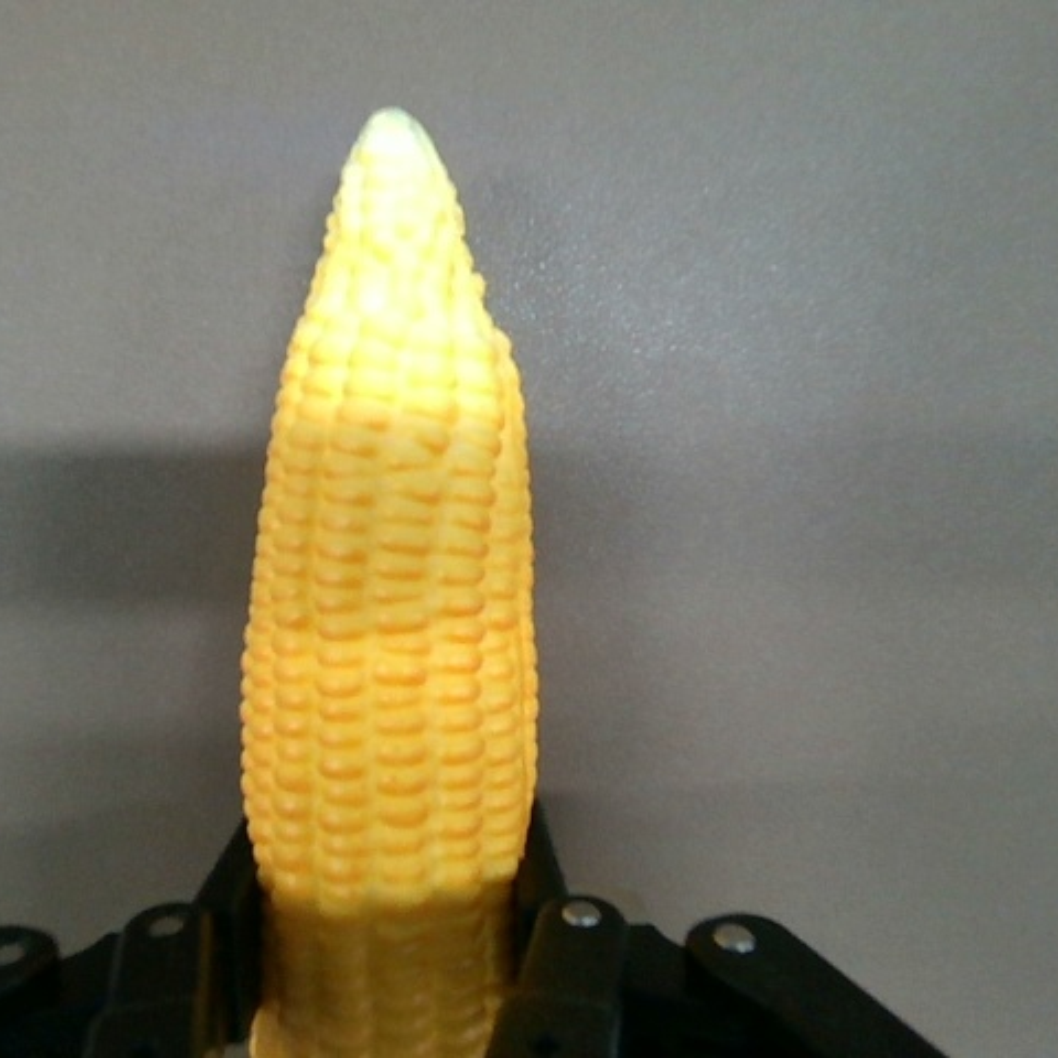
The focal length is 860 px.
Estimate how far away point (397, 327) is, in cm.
12.1
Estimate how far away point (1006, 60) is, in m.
0.145
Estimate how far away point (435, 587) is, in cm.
12.2
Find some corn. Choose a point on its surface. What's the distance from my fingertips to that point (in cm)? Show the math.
Where the fingertips would meet: at (396, 843), depth ≈ 16.4 cm
Corn: at (391, 640), depth ≈ 12.2 cm
Forward = object depth − fingertip depth = 12.2 − 16.4 = -4.2 cm
Right of the fingertips ≈ 0.2 cm
Down from the fingertips ≈ -4.4 cm
Distance = √(forward² + right² + down²) = √((-4.2)² + 0.2² + (-4.4)²) = 6.1 cm
